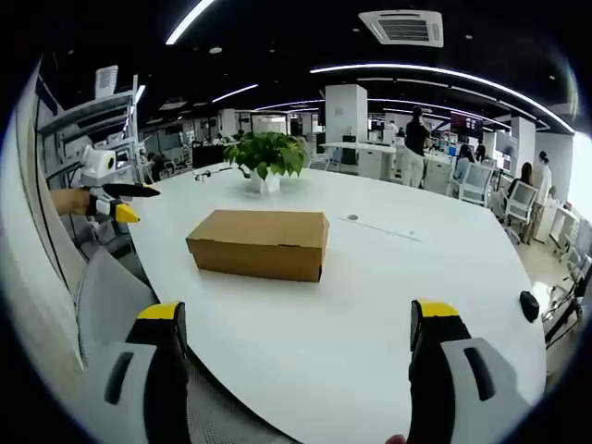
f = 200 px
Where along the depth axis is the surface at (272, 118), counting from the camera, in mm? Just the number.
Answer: 5699
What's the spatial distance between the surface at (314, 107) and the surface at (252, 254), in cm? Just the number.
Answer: 625.9
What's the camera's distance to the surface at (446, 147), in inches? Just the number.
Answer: 151.3
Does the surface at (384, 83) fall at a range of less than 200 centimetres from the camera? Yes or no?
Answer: no
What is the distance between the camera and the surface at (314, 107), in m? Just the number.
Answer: 5.461
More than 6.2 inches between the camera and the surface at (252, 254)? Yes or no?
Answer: yes
